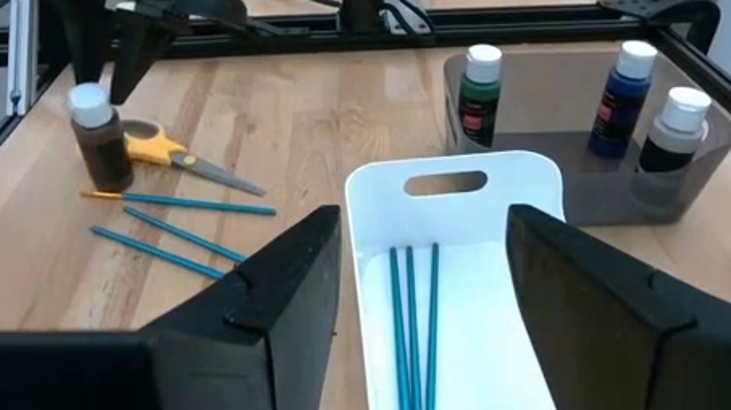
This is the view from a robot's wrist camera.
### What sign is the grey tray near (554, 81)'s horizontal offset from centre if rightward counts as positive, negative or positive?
positive

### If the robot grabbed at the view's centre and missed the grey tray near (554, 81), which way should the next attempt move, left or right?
right

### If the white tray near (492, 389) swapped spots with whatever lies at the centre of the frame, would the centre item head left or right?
right

